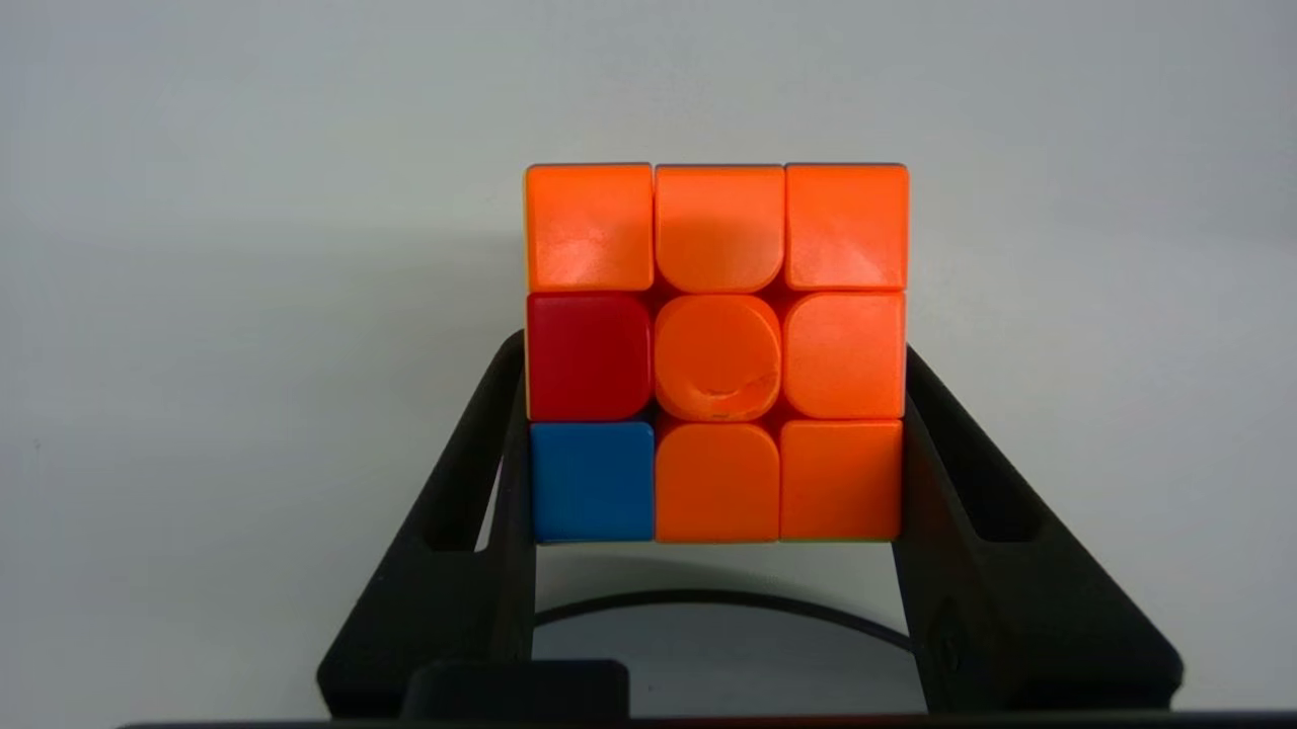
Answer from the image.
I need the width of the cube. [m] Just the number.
0.020

